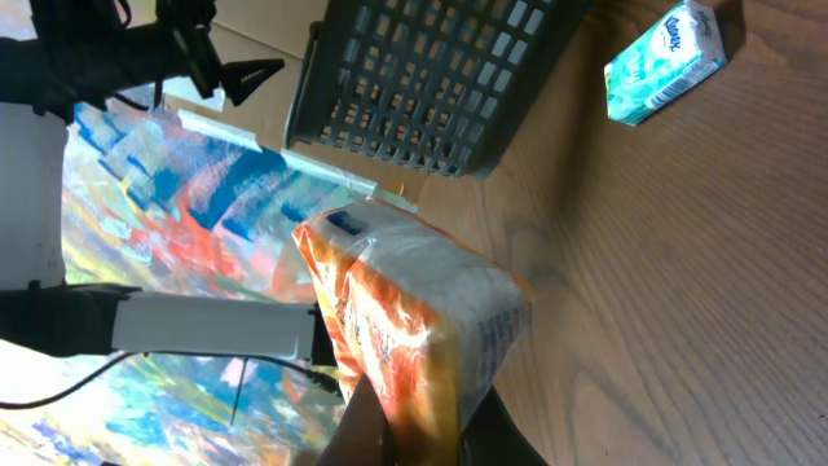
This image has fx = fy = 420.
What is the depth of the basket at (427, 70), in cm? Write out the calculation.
Physical span ~ 29.6 cm
Edge pixels: (298, 88), (540, 88)
Span in pixels = 540 - 298 = 242 px
Distance from the camera = focal length * physical span / span in pixels = 420 * 29.6 / 242 = 51.4 cm
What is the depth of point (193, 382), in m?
1.376
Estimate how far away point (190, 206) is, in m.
1.036
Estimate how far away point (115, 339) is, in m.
0.407
